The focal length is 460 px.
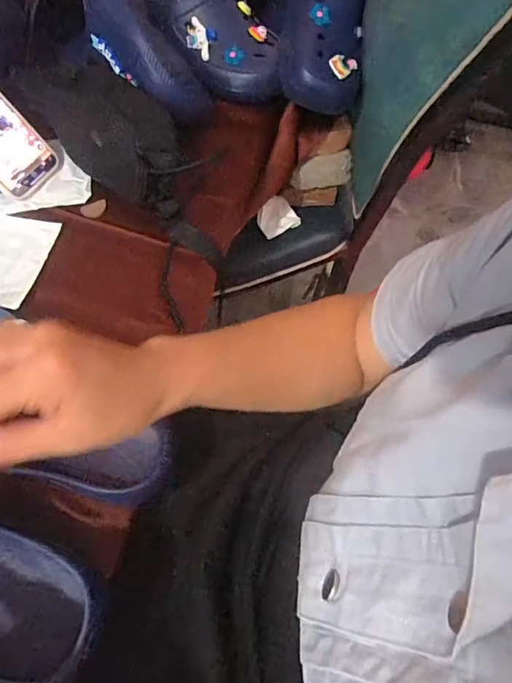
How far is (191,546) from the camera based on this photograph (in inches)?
17.29

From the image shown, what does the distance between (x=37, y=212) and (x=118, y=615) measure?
40.9cm

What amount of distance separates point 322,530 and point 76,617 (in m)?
0.197

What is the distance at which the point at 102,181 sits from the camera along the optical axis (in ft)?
1.761

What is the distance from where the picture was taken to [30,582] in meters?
0.370

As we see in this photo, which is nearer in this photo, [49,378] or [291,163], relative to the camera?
[49,378]

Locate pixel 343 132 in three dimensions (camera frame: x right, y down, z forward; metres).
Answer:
(0.130, -0.318, 0.664)

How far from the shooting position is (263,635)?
1.367 feet

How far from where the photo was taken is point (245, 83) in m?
0.600

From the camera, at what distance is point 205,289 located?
516 mm

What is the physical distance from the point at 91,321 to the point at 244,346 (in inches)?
7.98

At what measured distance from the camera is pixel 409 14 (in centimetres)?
49.2

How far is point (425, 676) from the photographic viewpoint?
22.3 centimetres

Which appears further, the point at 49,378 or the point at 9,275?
the point at 9,275

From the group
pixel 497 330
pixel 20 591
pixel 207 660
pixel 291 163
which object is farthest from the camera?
pixel 291 163

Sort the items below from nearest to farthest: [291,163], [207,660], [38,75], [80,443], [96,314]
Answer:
[80,443]
[207,660]
[96,314]
[38,75]
[291,163]

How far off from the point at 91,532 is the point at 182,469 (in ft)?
0.297

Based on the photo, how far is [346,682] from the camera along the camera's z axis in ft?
0.813

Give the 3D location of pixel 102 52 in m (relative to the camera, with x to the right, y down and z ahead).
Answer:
(-0.201, -0.376, 0.545)

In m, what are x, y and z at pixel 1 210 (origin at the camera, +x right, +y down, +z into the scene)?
(-0.297, -0.155, 0.513)

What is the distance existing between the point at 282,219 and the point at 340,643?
0.587 meters

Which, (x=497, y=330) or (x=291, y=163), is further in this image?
(x=291, y=163)

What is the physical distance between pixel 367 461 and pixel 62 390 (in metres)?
0.170
